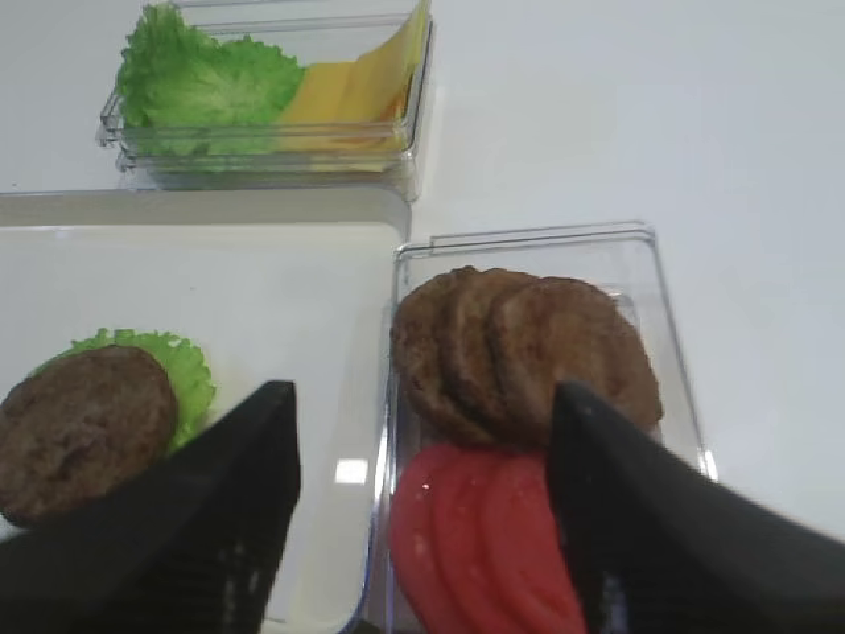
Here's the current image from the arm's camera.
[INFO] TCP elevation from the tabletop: 0.198 m
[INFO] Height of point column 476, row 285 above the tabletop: 0.057 m
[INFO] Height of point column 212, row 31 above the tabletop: 0.043 m
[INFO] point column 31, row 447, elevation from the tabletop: 0.041 m
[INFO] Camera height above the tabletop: 0.314 m
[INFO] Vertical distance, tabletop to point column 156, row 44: 0.071 m
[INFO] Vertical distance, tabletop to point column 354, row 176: 0.027 m
